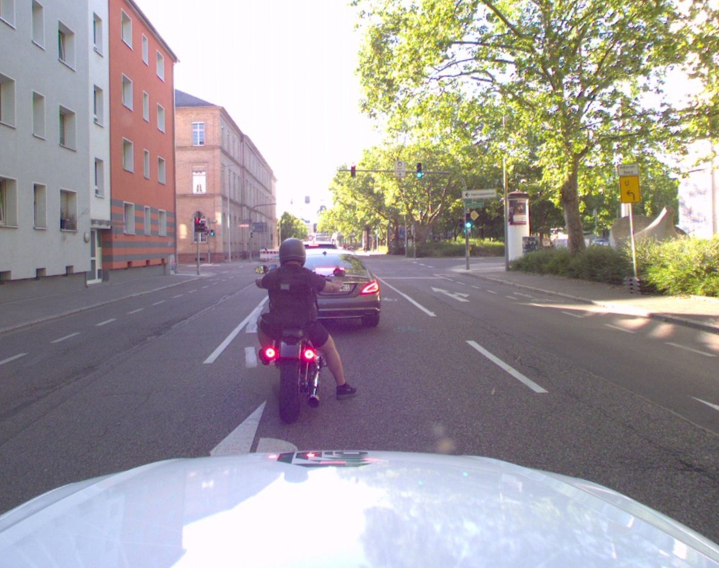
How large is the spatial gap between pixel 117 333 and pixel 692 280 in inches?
512

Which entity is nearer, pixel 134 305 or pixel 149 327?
pixel 149 327

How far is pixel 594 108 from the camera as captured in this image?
60.3 feet

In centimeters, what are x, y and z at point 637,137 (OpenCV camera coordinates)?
(1019, -541, 2112)

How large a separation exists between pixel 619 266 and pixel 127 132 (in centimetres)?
1971

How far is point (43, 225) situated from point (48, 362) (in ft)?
34.4

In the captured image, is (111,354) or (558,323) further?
(558,323)

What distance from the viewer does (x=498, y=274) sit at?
25121 mm

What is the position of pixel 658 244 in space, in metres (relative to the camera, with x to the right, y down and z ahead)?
(9.10, -1.26, 17.82)

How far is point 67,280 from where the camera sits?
705 inches

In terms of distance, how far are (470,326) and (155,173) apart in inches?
860

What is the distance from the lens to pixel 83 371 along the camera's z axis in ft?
23.0

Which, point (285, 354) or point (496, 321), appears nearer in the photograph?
point (285, 354)

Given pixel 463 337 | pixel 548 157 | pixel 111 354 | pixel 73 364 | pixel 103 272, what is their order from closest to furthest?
pixel 73 364, pixel 111 354, pixel 463 337, pixel 548 157, pixel 103 272

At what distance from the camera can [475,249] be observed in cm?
5273

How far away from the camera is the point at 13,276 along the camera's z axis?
14476mm

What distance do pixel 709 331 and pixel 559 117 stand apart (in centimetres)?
1092

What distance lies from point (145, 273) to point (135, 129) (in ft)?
22.2

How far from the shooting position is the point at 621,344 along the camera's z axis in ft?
28.7

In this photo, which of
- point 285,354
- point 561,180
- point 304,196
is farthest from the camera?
point 304,196

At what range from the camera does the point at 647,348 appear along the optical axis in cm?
841

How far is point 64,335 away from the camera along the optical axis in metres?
9.87

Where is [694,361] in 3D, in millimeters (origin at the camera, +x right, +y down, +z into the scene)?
(4232, 941, 7567)
